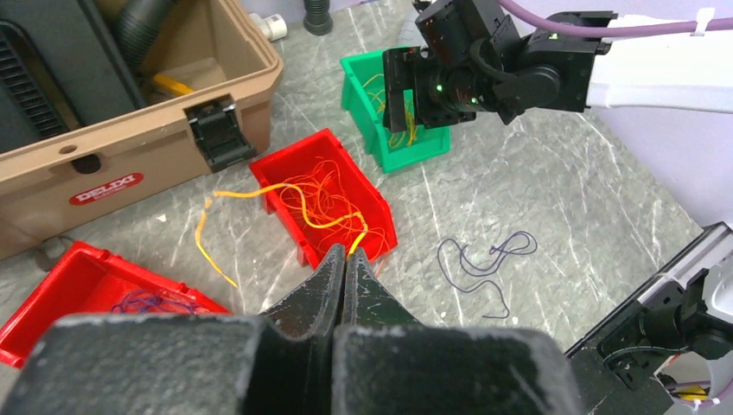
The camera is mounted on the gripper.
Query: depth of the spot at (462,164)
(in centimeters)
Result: 62.1 cm.
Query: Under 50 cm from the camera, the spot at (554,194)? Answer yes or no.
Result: No.
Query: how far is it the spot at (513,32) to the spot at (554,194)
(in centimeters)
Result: 36.3 cm.
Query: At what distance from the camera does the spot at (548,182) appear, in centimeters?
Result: 63.8 cm.
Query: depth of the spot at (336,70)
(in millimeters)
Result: 656 mm.
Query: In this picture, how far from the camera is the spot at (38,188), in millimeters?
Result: 367 mm.
